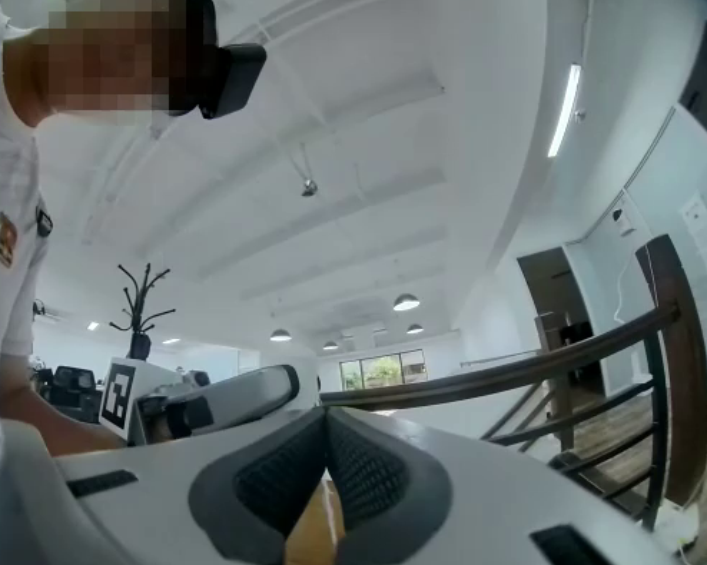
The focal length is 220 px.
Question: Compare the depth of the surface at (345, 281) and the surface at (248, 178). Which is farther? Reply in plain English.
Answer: Between the surface at (345, 281) and the surface at (248, 178), the one lying at greater depth is the surface at (345, 281).

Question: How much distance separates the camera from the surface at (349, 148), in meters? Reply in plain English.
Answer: The distance from the camera to the surface at (349, 148) is 2.93 m.

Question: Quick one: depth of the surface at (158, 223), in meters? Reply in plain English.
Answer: The range from the camera to the surface at (158, 223) is 3.13 m.

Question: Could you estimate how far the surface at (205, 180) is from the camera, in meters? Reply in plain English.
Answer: Looking through the camera, the surface at (205, 180) is about 2.78 m away.

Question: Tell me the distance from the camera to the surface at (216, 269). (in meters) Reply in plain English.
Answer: The surface at (216, 269) appears at a camera distance of 4.78 m.

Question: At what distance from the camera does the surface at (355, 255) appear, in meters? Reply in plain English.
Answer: Seen from the camera, the surface at (355, 255) lies at a depth of 5.43 m.

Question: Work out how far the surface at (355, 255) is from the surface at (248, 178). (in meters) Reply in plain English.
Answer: In the real scene, the surface at (355, 255) and the surface at (248, 178) are separated by 3.13 m, point to point.

